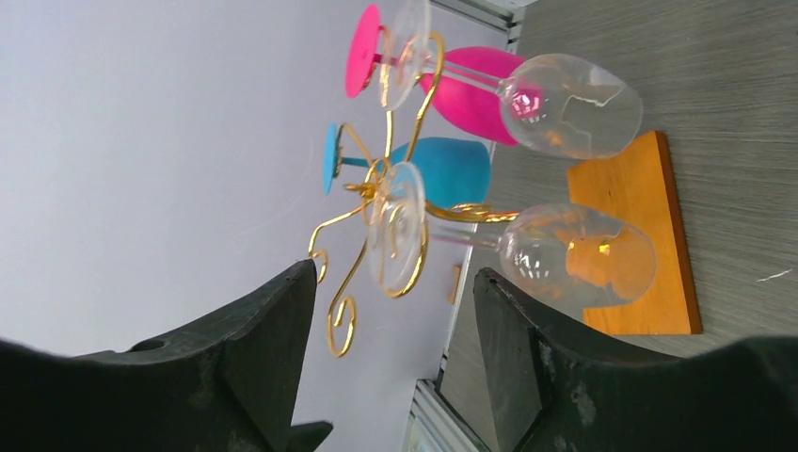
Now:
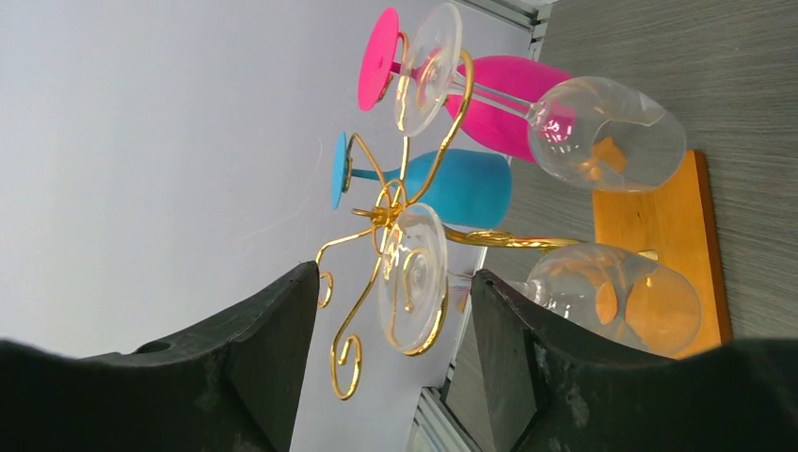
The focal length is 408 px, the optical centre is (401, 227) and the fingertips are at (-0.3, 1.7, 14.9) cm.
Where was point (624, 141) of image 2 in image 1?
[588, 112]
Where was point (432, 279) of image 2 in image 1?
[412, 227]
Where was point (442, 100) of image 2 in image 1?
[417, 75]
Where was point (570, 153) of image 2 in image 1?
[539, 122]
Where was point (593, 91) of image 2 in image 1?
[556, 67]
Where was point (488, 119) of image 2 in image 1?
[467, 104]
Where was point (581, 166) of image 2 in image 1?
[549, 134]
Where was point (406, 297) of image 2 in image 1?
[392, 245]
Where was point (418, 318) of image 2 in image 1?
[401, 262]
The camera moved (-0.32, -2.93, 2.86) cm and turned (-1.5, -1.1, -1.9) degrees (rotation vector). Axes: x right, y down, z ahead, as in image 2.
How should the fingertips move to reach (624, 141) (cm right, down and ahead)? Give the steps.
Same point in image 1: (588, 112)
Lens distortion: small
Without the rotation = (588, 112) rotated by (1.5, 1.1, 1.9) degrees = (603, 106)
Disparity in y = 106 − 141 = -35 px
Pixels from centre = 106 − 227 = -121 px
Depth = (focal length × move down − pixels from centre × move ahead) ÷ disparity = (408 × (-2.93) − (-121) × 2.86) ÷ (-35) = (-1195.44 − (-346.06)) ÷ (-35) = -849.38 ÷ (-35) = 24.3 cm
Right of the camera ≈ 13.4 cm
Down from the camera ≈ -5.2 cm
Offset = (right, down, depth) − fingertips = (13.4, -5.2, 24.3) − (-0.3, 1.7, 14.9) = (13.7, -6.9, 9.4) cm
Between the fingers? no
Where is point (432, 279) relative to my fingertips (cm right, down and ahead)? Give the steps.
Same point in image 1: (412, 227)
Lens distortion: small
Without the rotation = (412, 227) rotated by (1.5, 1.1, 1.9) degrees = (420, 217)
Disparity in y = 217 − 279 = -62 px
Pixels from centre = 217 − 227 = -10 px
Depth = (focal length × move down − pixels from centre × move ahead) ÷ disparity = (408 × (-2.93) − (-10) × 2.86) ÷ (-62) = (-1195.44 − (-28.6)) ÷ (-62) = -1166.84 ÷ (-62) = 18.8 cm
Right of the camera = (x − centre x) × depth ÷ focal length = (432 − 401) × 18.8 ÷ 408 = 1.4 cm
Down from the camera = (y − centre y) × depth ÷ focal length = (279 − 227) × 18.8 ÷ 408 = 2.4 cm
Offset = (right, down, depth) − fingertips = (1.4, 2.4, 18.8) − (-0.3, 1.7, 14.9) = (1.7, 0.7, 3.9) cm
Between the fingers? no
